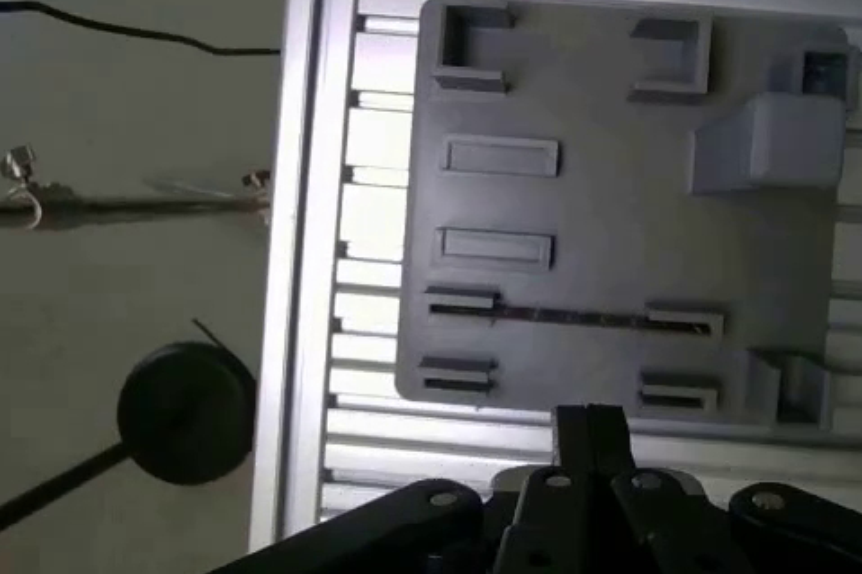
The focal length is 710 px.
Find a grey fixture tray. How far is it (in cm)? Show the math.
Position in the image: (587, 265)
Endpoints: (411, 195), (832, 227)
Size in pixels = sqrt((832 - 411)^2 + (227 - 195)^2) = 422 px
Real size: about 21.4 cm
Distance = focal length * real size / size in pixels = 710 * 21.4 / 422 = 36.0 cm
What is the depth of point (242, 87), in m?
1.178
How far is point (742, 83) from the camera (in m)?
0.358
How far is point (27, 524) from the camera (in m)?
1.198
